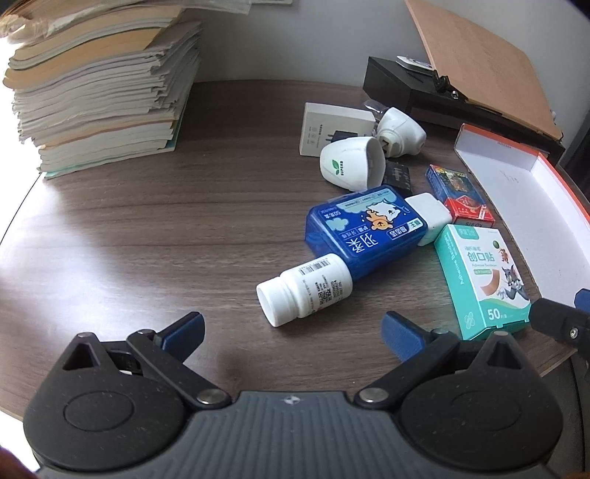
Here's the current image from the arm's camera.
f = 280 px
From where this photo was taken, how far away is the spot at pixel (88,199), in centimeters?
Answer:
23.7 cm
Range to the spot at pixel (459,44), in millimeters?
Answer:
326 mm
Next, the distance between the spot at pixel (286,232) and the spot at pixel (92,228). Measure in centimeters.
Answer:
18.9 cm
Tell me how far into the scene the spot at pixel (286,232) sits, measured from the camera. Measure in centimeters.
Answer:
22.7 cm
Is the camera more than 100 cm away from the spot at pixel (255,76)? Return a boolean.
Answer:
False
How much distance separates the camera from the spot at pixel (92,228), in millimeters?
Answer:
213 mm
